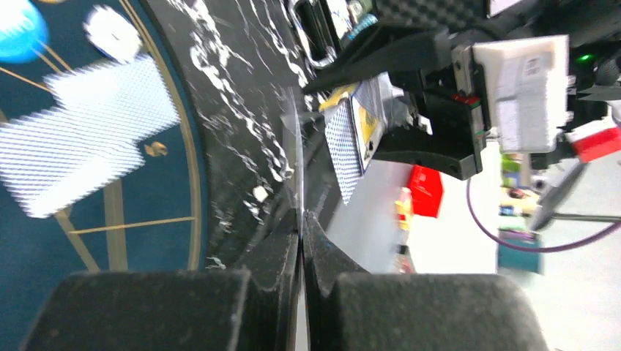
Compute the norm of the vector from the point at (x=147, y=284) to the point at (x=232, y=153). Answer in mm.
350 millimetres
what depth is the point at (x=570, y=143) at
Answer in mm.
160 millimetres
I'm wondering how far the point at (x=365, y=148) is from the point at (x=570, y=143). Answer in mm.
119 millimetres
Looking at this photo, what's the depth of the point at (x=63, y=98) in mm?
223 millimetres
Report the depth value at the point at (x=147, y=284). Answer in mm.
33 millimetres
